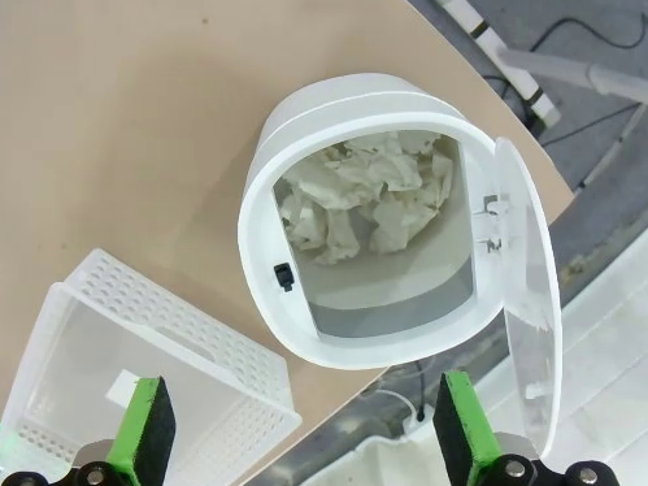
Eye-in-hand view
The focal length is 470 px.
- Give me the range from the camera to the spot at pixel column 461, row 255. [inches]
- about 11.1 inches
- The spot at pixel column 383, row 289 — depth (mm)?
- about 305 millimeters
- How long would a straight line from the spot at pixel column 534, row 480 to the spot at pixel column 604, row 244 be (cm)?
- about 161.1 centimeters
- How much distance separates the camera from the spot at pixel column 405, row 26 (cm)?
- about 29.3 centimeters
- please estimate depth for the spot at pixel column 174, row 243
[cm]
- about 35.5 centimeters
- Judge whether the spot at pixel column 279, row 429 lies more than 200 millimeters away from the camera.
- yes
